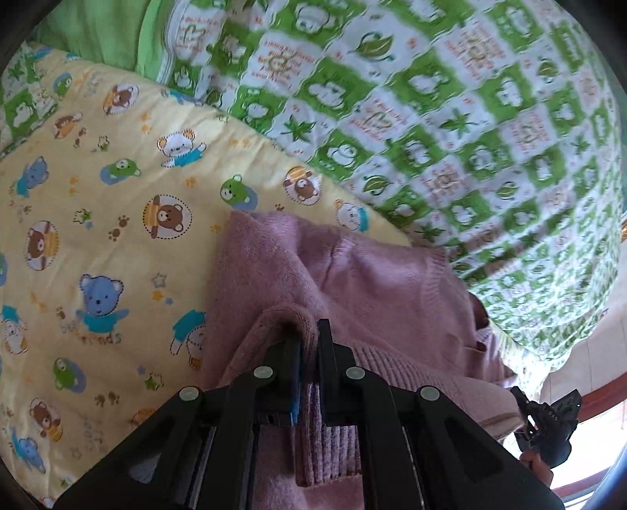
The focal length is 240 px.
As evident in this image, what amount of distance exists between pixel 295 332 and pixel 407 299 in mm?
147

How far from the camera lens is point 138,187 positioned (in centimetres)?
12.9

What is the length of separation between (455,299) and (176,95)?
368mm

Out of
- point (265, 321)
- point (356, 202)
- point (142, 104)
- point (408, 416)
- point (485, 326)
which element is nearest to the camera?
point (408, 416)

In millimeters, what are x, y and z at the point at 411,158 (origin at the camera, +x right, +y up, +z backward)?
(100, 103, -204)

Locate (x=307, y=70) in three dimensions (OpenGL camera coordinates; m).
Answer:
(-0.001, 0.157, -0.150)

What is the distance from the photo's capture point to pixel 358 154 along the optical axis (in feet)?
0.705

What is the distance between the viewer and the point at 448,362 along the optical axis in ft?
0.738

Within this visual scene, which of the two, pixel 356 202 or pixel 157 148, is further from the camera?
pixel 356 202

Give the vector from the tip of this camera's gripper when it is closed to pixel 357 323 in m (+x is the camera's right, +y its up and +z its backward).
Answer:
(0.039, -0.012, -0.053)

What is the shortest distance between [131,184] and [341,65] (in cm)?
18.0

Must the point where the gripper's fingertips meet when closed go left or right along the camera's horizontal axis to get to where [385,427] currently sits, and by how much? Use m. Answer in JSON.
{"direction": "right", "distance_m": 0.021}

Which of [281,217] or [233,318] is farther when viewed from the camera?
[281,217]

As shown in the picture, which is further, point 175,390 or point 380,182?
point 380,182

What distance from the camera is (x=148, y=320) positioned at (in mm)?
120

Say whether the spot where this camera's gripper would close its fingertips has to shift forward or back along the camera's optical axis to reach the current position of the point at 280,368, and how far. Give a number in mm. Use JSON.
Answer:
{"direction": "back", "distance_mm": 50}

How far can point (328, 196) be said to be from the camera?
0.695 feet

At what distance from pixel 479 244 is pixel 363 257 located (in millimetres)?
194

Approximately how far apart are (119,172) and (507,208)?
373mm

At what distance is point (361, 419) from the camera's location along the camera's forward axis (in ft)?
0.202

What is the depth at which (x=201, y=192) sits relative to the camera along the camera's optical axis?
153mm

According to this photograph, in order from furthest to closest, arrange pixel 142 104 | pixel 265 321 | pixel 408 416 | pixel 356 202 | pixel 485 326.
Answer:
pixel 485 326 → pixel 356 202 → pixel 142 104 → pixel 265 321 → pixel 408 416

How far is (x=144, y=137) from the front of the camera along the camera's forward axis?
0.136m

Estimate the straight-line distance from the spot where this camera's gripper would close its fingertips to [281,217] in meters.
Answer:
0.082

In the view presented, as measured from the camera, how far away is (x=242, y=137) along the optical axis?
0.595ft

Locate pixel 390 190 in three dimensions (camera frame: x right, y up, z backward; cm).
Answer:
(8.7, 7.8, -23.7)

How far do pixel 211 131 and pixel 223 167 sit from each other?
0.039m
